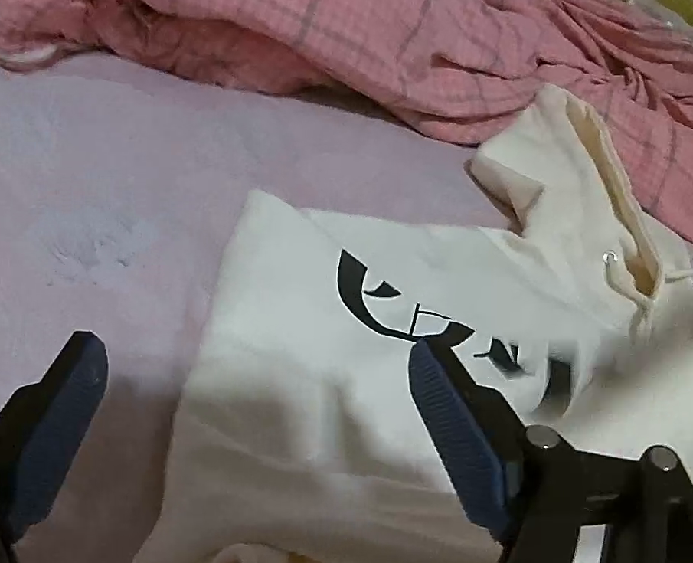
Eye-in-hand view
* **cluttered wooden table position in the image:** no cluttered wooden table in view
* **measured depth of the spot at pixel (x=573, y=275):** 318 millimeters
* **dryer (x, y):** no dryer visible
* **camera-to-spot at pixel (x=511, y=457) distance:** 77 millimeters
* **depth reading for the crumpled pink checked duvet near (x=334, y=8):** 363 millimeters
